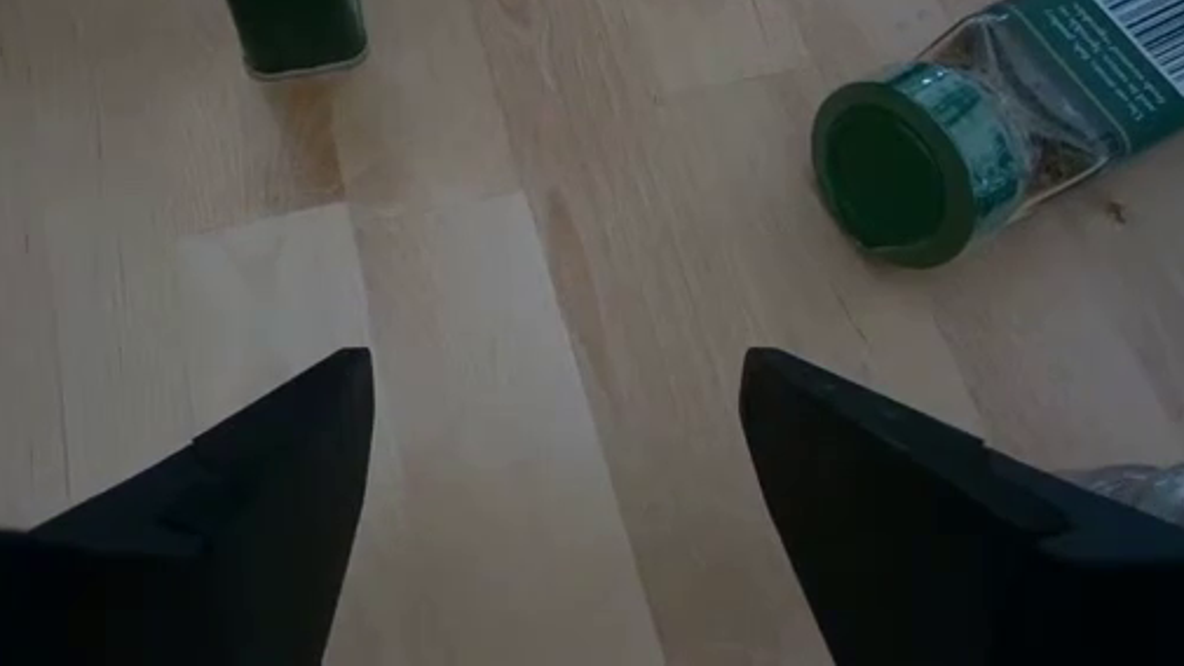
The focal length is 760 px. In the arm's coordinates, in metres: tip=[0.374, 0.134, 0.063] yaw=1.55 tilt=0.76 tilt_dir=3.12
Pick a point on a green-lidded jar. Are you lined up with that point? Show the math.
Green-lidded jar: pixel (1082, 69)
Going straight down, the gripper lands at: (531, 443)
Offset right in the picture ≈ 0.115 m
Offset up in the picture ≈ 0.069 m
Picture right, in the arm's axes = (cos(yaw), sin(yaw)) = (cos(1.55), sin(1.55)) = (0.021, 1.000)
Picture up, in the arm's axes = (-sin(yaw), cos(yaw)) = (-1.000, 0.021)
Move = offset right · picture right + offset up · picture up = 0.115 · (0.021, 1.000) + 0.069 · (-1.000, 0.021) = (-0.067, 0.116) m
New position = tip + move = (0.374, 0.134) + (-0.067, 0.116) = (0.307, 0.250) m
Length of the move = √((-0.067)² + 0.116²) = 0.134 m
Lined up (within 0.02 m)? 0.134 ≥ 0.02, so no
